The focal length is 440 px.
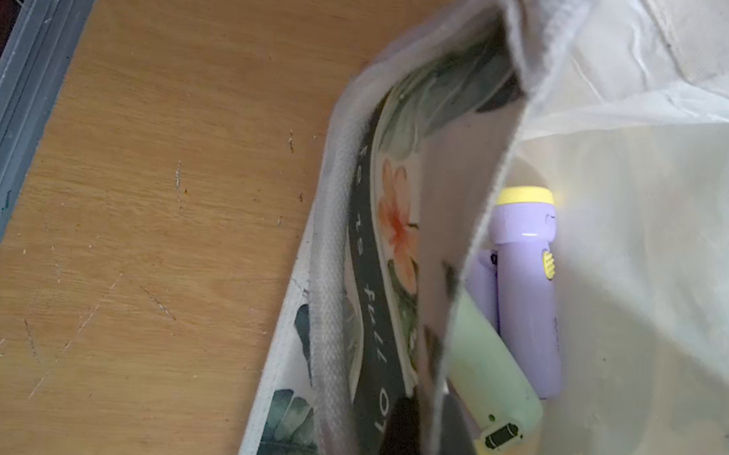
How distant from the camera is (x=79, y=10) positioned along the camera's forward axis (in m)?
0.377

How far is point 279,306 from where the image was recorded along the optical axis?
33.2 centimetres

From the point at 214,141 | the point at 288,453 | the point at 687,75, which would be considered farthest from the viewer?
the point at 214,141

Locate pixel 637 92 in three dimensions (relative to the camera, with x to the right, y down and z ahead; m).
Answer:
(0.102, -0.047, 0.149)

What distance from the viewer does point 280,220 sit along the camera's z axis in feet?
1.115

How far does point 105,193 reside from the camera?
338mm

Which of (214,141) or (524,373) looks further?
(214,141)

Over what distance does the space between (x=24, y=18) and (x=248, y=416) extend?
36.2 cm

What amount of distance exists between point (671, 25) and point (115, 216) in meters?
0.348

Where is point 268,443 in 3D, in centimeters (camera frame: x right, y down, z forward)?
(-6.0, 13.1, 31.9)

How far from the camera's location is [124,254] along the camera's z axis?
13.08 inches

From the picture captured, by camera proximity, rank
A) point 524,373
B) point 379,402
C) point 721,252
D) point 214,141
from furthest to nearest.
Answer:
point 214,141, point 524,373, point 721,252, point 379,402

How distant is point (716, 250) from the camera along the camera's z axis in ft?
0.611

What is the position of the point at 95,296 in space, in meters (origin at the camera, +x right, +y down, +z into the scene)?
(-0.179, 0.041, 0.328)

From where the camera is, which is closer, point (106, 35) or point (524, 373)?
point (524, 373)

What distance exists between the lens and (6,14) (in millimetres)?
382

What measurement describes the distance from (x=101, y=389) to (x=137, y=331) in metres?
0.037

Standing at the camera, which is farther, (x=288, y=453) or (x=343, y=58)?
(x=343, y=58)

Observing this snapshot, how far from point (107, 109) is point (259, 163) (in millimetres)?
119

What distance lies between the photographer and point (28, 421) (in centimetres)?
31.8

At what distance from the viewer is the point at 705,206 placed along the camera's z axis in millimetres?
185

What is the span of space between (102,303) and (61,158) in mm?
104
